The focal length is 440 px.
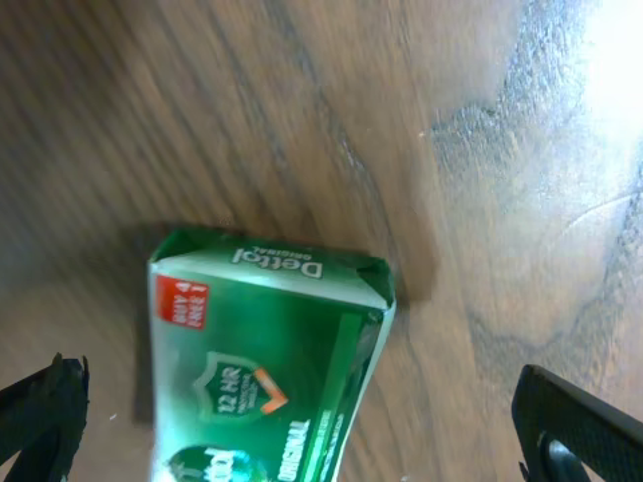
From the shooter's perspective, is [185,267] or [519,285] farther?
[519,285]

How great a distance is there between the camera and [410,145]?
10.3 centimetres

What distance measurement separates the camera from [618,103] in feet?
0.321

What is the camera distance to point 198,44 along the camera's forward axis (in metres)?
0.095

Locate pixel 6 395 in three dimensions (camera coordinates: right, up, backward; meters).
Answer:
(-0.054, -0.027, -0.071)

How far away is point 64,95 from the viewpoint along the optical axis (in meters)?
0.101

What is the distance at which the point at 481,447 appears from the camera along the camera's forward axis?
149 mm

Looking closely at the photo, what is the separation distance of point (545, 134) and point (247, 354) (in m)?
0.085

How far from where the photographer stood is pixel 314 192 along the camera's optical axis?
10.9 centimetres

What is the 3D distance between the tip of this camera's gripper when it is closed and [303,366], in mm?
7

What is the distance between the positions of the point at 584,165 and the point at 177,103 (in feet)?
0.317

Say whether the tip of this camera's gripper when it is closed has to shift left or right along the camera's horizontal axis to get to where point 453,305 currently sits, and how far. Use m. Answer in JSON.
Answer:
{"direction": "right", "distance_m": 0.042}

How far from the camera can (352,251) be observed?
0.116m

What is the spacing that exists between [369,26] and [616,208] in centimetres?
7.4

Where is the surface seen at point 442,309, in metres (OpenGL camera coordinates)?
(0.034, -0.019, -0.124)

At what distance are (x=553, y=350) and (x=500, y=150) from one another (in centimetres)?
6.4

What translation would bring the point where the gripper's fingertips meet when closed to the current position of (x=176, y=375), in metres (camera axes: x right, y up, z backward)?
(-0.030, 0.002, -0.008)

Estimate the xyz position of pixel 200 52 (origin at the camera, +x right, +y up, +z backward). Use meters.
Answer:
(-0.027, 0.042, -0.096)

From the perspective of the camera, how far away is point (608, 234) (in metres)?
0.112

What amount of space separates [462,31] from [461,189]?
0.116ft

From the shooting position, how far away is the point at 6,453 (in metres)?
0.068

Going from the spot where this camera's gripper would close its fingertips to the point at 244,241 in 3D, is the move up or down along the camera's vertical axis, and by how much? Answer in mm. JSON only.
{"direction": "up", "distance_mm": 34}

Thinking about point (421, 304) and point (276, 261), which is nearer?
point (276, 261)

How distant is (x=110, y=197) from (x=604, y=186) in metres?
0.124
